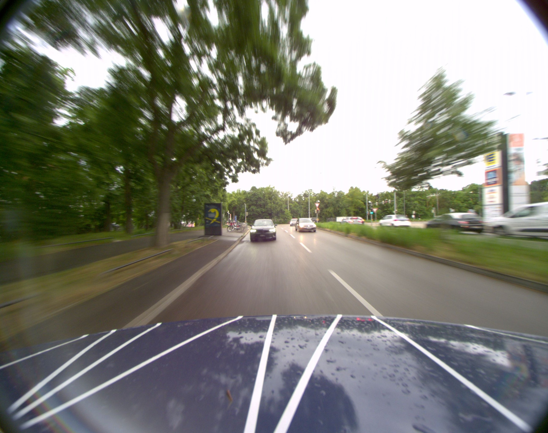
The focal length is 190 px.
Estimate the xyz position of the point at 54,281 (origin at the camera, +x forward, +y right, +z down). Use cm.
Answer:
(448, -515, 147)

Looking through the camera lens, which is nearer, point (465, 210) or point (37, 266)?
point (37, 266)

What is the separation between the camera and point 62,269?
576cm

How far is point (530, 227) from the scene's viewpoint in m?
9.01

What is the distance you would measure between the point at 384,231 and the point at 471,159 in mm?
5076

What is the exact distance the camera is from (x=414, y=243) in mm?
7432

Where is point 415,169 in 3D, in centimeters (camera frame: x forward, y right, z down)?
(894, 651, -231)

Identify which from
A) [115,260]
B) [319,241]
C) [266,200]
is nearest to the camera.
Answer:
[115,260]

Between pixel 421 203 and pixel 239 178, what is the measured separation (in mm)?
77890

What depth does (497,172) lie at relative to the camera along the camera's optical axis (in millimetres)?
20043

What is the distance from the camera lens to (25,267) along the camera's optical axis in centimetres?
589

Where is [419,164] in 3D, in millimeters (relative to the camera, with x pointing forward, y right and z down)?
(8379, 6291, -2338)

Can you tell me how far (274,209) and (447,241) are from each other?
60943 millimetres

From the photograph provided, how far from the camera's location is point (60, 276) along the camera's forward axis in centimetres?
515

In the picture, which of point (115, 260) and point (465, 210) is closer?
point (115, 260)

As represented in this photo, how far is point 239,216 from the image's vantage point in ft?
243

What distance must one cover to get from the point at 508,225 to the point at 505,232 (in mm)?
404

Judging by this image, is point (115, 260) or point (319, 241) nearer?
point (115, 260)

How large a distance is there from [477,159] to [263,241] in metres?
10.7

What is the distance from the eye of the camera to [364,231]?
39.8 ft

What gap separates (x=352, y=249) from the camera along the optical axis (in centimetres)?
934

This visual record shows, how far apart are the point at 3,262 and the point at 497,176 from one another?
35.2 m

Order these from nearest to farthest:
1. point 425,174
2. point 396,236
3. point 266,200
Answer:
point 425,174 → point 396,236 → point 266,200
